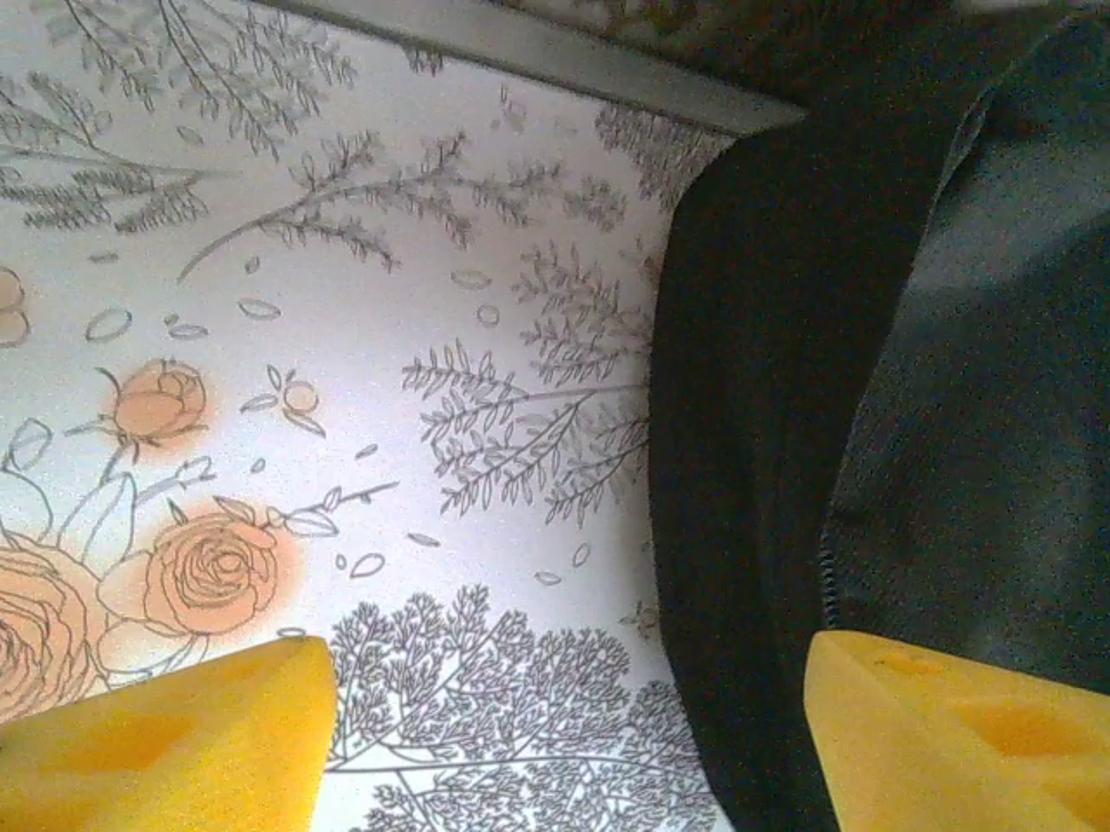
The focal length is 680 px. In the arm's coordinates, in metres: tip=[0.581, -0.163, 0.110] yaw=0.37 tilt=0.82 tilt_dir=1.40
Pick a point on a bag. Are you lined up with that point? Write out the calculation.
Bag: at (864, 359)
Where the gripper would land, going straight down: (406, 625)
Error right in the picture ≈ 0.052 m
Error up in the picture ≈ 0.048 m
Picture right, in the arm's axes = (cos(yaw), sin(yaw)) = (cos(0.37), sin(0.37)) = (0.932, 0.362)
Picture up, in the arm's axes = (-sin(yaw), cos(yaw)) = (-0.362, 0.932)
Move = error right * picture right + error up * picture up = 0.052 * (0.932, 0.362) + 0.048 * (-0.362, 0.932) = (0.031, 0.064) m
Goal = tip + move = (0.581, -0.163) + (0.031, 0.064) = (0.612, -0.099) m
Length of the move = sqrt(0.031^2 + 0.064^2) = 0.071 m
Lined up (within 0.02 m)? 0.071 >= 0.02, so no
